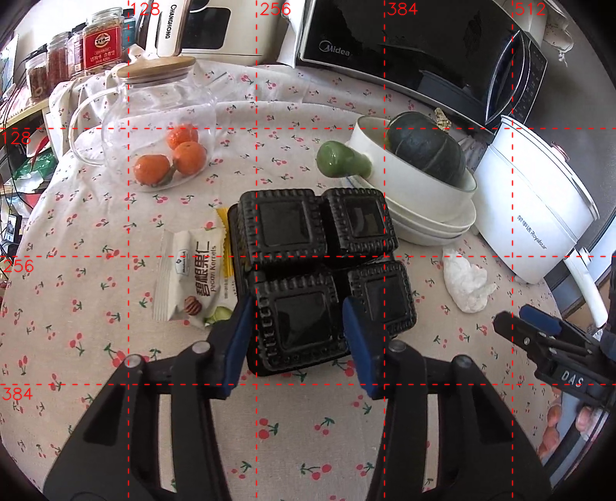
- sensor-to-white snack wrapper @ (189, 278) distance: 14.8 centimetres
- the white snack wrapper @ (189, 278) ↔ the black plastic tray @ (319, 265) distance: 8.9 centimetres
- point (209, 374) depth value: 6.5 centimetres
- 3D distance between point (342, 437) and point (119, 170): 33.0 centimetres
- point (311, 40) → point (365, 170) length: 18.7 centimetres
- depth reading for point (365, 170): 18.9 centimetres
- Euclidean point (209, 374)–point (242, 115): 31.7 centimetres
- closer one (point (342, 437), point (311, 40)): point (342, 437)
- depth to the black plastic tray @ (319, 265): 12.6 centimetres
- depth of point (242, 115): 28.9 centimetres
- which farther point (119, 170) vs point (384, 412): point (119, 170)
